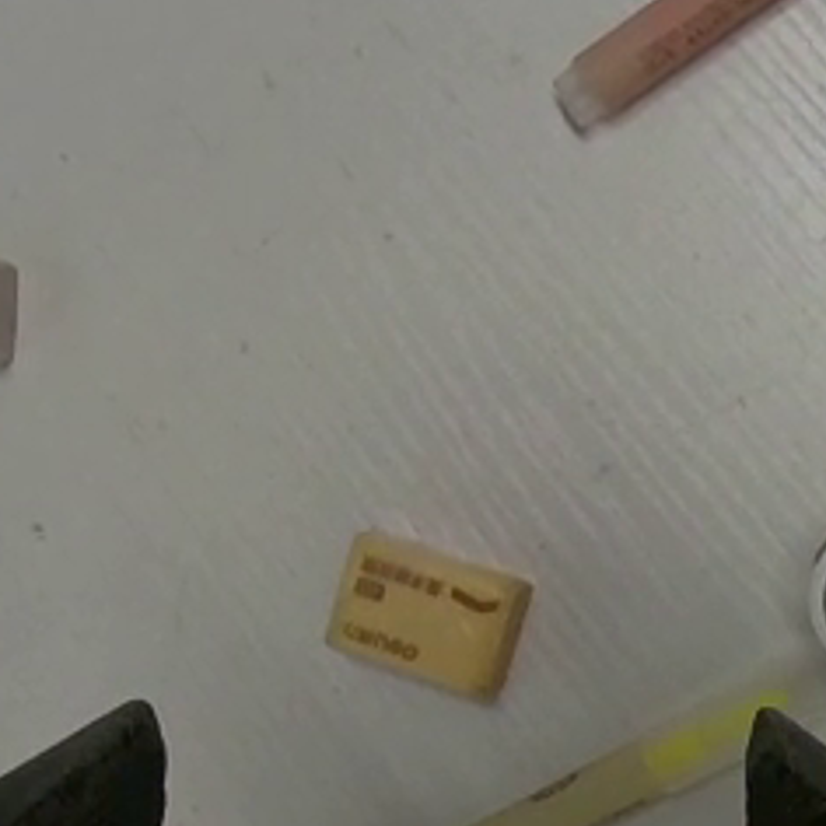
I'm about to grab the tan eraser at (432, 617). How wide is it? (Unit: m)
Best guess: 0.022 meters.
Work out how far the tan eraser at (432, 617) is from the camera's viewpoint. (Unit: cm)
Estimated at 24.8 centimeters.
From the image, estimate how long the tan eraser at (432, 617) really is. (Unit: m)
Around 0.035 meters, longest side.
